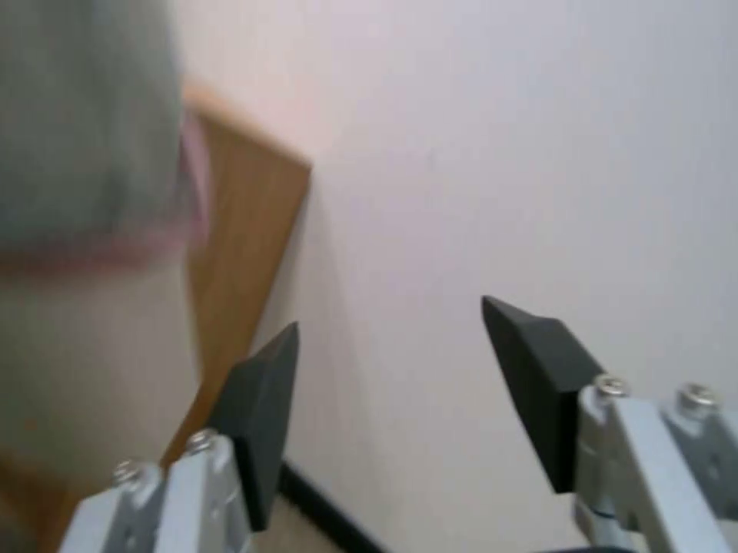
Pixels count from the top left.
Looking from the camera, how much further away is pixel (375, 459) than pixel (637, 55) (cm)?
13.2 cm
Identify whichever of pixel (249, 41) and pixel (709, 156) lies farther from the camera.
Pixel (249, 41)
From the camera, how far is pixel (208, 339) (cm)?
56.3 cm
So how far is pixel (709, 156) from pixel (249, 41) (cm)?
72.0 cm
